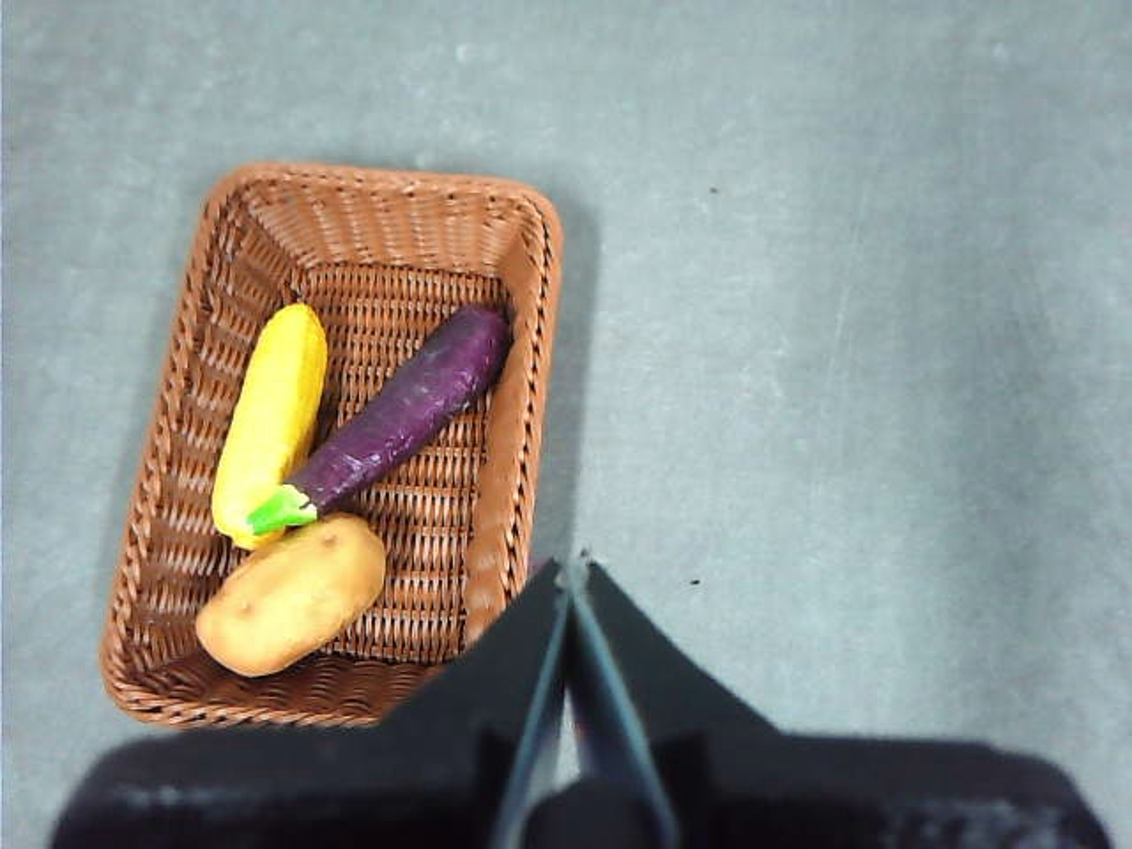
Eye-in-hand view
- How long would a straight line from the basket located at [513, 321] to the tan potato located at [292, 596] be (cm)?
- approx 18.4 cm
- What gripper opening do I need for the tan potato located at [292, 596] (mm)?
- About 56 mm.
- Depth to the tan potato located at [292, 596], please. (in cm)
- About 36.8 cm from the camera.
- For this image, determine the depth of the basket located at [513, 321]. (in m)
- It's 0.445 m away.
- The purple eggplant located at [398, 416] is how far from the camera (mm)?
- The depth is 402 mm.
